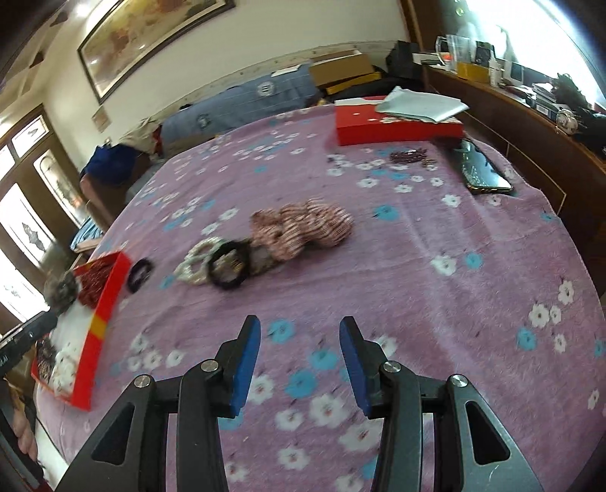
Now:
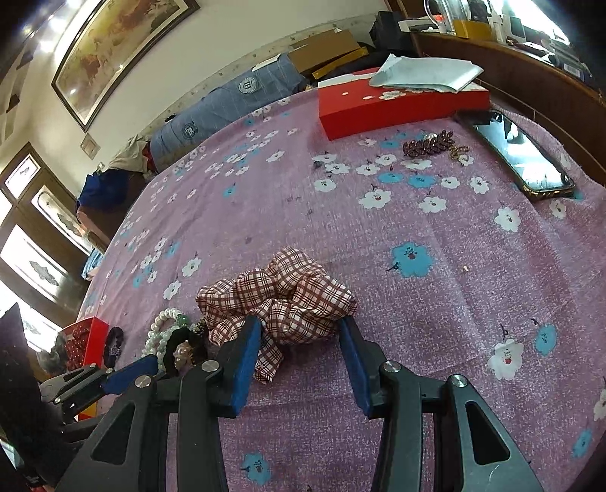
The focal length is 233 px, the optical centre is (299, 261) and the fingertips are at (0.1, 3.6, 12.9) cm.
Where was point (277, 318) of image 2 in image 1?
[308, 222]
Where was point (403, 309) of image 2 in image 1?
[380, 233]
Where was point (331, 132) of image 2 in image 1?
[343, 140]
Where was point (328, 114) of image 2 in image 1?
[342, 127]
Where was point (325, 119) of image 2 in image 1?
[339, 130]
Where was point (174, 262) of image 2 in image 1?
[210, 212]
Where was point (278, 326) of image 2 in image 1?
[311, 225]
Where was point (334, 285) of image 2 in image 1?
[343, 212]
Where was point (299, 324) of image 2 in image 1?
[322, 225]
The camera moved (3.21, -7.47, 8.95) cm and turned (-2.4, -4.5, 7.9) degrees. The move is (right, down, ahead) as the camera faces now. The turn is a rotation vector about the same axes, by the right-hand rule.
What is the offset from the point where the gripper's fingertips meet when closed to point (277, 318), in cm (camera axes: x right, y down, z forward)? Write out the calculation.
Same point in image 1: (308, 222)
Lens distortion: small
Corrected for the turn = (308, 222) rotated by (2.4, 4.5, -7.9) degrees = (320, 210)
Shift in y = 210 − 318 = -108 px
Pixels from centre = 210 − 261 = -51 px
Depth = (focal length × move down − pixels from centre × move ahead) ÷ shift = (233 × (-7.47) − (-51) × 8.95) ÷ (-108) = (-1740.51 − (-456.45)) ÷ (-108) = -1284.06 ÷ (-108) = 11.9 cm
Right of the camera = (x − centre x) × depth ÷ focal length = (277 − 299) × 11.9 ÷ 233 = -1.1 cm
Down from the camera = (y − centre y) × depth ÷ focal length = (318 − 261) × 11.9 ÷ 233 = 2.9 cm
From the fingertips = (right, down, depth) − fingertips = (-1.1, 2.9, 11.9) − (0.1, 3.6, 12.9) = (-1.2, -0.7, -1.0) cm
If I closed now, would that point be between the fingertips? yes
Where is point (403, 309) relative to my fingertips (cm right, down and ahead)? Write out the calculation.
Same point in image 1: (380, 233)
Lens distortion: too large to triangulate
Depth by eye ≈ 12.1 cm
Right of the camera ≈ 5.9 cm
Down from the camera ≈ 2.7 cm
From the fingertips = (right, down, depth) − fingertips = (5.9, 2.7, 12.1) − (0.1, 3.6, 12.9) = (5.8, -0.9, -0.8) cm
If I closed now, would that point be between the fingertips? no
